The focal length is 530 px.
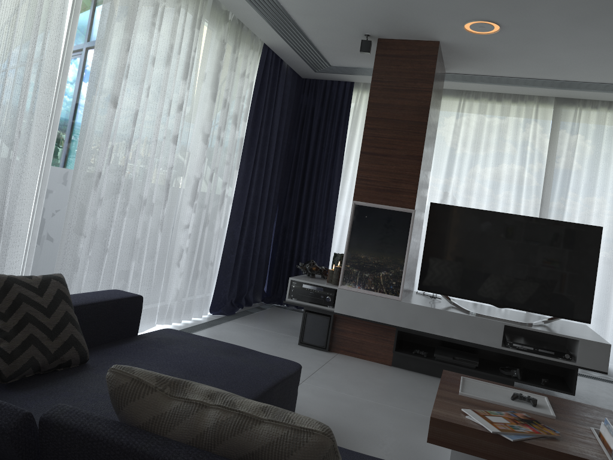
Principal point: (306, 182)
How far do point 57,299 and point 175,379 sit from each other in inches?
48.0

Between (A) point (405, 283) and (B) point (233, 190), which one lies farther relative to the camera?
(B) point (233, 190)

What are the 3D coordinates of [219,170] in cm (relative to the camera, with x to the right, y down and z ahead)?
(-75, -11, 461)

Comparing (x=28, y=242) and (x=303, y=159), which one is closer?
(x=28, y=242)

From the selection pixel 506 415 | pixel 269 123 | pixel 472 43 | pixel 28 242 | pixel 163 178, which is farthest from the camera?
pixel 269 123

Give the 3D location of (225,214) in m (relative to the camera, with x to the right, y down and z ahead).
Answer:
(-0.74, 0.29, 4.83)

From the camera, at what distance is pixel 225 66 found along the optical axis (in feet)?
14.6

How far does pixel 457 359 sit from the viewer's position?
12.7ft

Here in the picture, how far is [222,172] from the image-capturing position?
4.61 meters

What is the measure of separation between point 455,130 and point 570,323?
2.13 meters

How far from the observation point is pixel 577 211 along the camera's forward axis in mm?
5115

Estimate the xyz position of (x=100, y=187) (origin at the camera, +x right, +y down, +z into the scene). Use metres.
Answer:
(-1.24, 0.03, 3.19)

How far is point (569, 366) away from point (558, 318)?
40cm

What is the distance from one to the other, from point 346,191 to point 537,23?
2817 mm

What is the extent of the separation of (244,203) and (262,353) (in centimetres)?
240

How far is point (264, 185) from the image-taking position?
544cm

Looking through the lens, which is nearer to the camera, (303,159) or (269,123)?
(269,123)

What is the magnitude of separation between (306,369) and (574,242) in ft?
7.04

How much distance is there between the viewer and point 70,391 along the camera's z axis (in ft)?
5.79

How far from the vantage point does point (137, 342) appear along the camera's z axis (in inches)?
96.9

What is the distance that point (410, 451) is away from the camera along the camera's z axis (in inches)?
100

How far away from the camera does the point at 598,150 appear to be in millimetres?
5038

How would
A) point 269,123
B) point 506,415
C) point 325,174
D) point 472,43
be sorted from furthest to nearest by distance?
point 325,174, point 269,123, point 472,43, point 506,415
